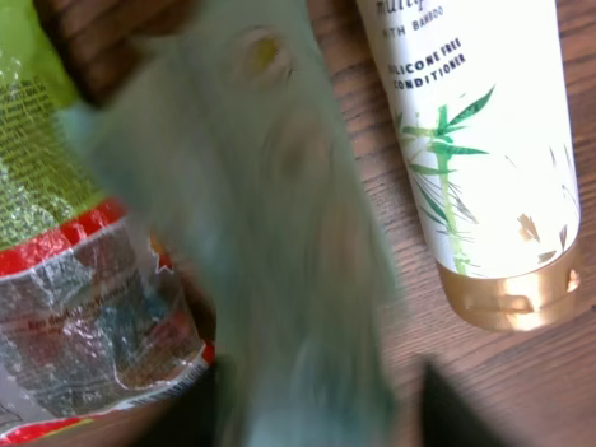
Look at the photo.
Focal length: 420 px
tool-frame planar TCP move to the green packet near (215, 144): left 0.03 m and up 0.04 m
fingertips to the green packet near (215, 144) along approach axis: 0.05 m
